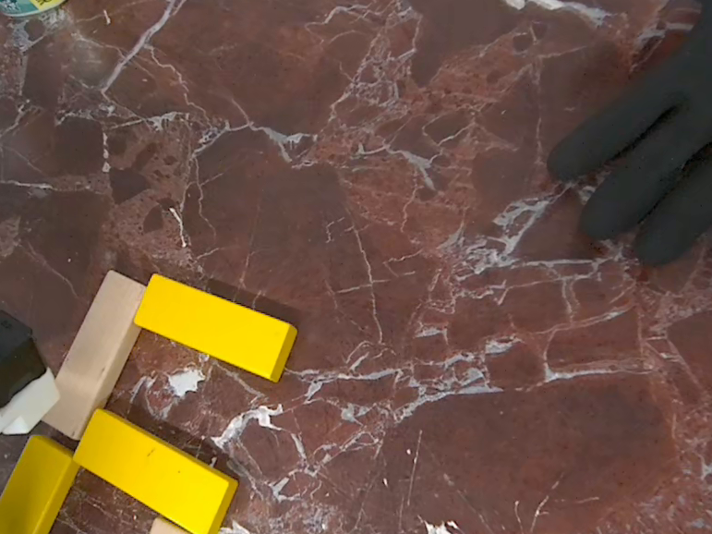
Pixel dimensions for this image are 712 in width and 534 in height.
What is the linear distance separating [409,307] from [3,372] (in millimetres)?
206

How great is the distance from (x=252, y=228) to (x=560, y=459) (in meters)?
0.206

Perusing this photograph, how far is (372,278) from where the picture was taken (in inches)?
13.89

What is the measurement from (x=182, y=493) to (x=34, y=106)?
0.915 ft

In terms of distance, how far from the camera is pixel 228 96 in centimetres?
40.4

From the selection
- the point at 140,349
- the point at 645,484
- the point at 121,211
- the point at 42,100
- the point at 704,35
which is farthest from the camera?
the point at 42,100

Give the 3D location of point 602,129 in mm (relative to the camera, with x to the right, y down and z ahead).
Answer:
(126, -66, 333)

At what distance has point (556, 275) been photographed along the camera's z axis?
0.336 metres

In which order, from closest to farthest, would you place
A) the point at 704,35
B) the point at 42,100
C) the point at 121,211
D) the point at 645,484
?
the point at 645,484
the point at 704,35
the point at 121,211
the point at 42,100

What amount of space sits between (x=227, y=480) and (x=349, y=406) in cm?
7.4

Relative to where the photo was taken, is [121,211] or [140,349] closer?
[140,349]

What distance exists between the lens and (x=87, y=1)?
1.472ft

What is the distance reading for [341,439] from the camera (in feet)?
1.084

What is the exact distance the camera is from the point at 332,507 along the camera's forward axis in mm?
321

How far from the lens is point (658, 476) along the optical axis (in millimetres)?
302

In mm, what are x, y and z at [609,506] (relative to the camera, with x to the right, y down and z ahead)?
(119, 106, 301)

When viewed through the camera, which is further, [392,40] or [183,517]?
[392,40]

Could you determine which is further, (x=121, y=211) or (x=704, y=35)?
(x=121, y=211)

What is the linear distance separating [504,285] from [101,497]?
0.824 feet

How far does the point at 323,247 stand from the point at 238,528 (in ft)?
0.499

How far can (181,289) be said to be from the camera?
354 millimetres

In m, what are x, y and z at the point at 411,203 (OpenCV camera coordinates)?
(0.030, -0.033, 0.362)

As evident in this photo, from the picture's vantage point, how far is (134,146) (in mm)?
406
